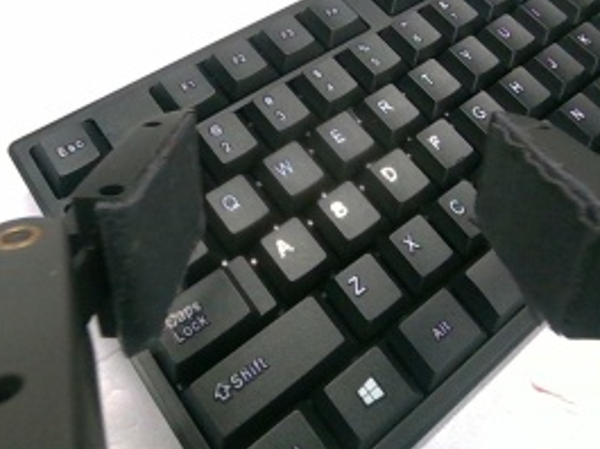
<question>How broad is the Shift key at (238, 395)?</question>
<answer>17 millimeters</answer>
<question>Out of the keyboard and the Shift key at (238, 395), which is closer in?</question>
<answer>The Shift key</answer>
<question>How much is the distance from the keyboard at (596, 26) to the Shift key at (238, 395)?</question>
<answer>175 millimeters</answer>
<question>Need the Shift key at (238, 395)'s length.</question>
<answer>38 millimeters</answer>
